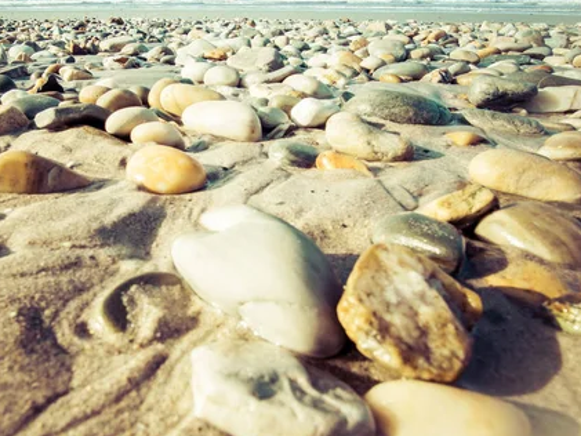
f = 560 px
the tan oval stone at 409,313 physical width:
0.08 m.
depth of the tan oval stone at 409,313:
0.31 m.
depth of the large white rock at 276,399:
0.28 m.
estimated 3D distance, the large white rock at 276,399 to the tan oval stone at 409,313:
0.09 m.
